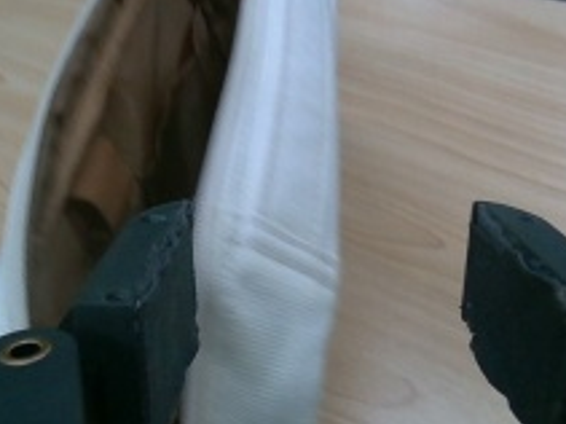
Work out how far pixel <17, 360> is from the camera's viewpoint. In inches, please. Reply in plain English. The depth of pixel <17, 360> is 2.6 inches.
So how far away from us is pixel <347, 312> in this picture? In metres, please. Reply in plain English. From the lens, pixel <347, 312> is about 0.225 metres away.
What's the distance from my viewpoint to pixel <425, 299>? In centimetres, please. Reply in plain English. From the lens, pixel <425, 299> is about 22.4 centimetres away.
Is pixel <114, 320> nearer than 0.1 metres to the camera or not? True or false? true
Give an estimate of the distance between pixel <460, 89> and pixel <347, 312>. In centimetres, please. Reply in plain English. The direct distance between pixel <460, 89> and pixel <347, 312> works out to 13.7 centimetres.
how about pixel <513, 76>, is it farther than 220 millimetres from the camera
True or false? true
